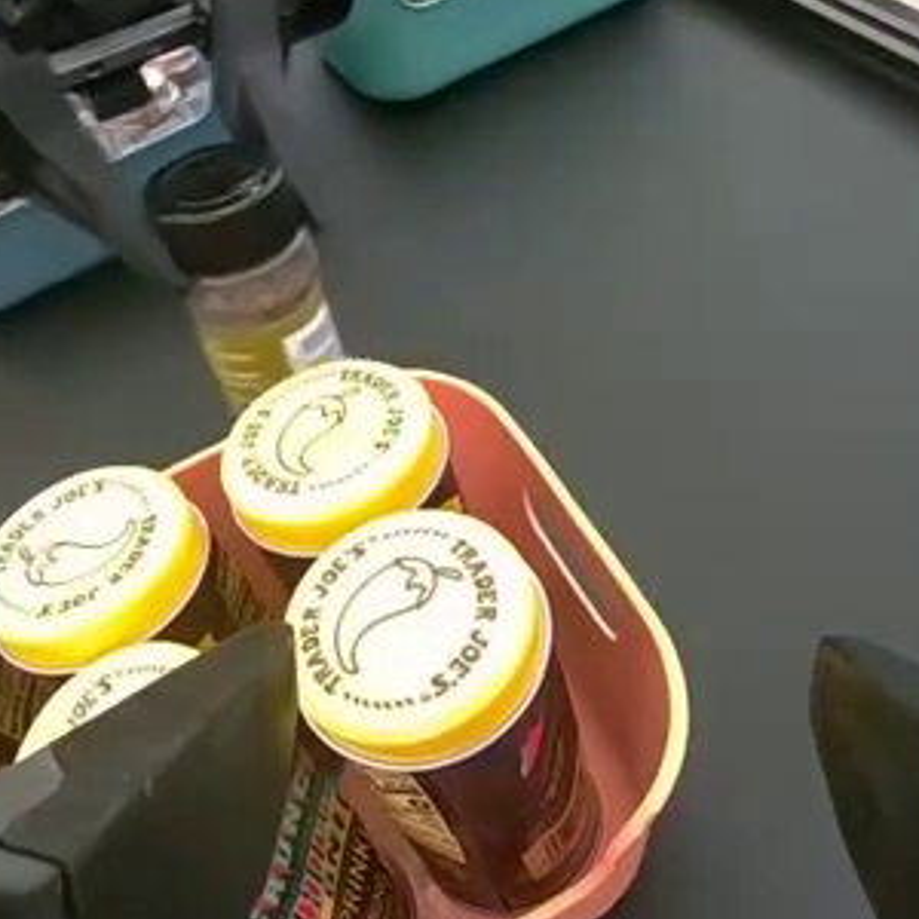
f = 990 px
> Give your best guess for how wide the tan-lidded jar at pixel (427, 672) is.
4.4 cm
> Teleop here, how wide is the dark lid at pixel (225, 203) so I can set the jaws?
4.1 cm
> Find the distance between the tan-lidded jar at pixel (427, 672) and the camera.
17.2 cm
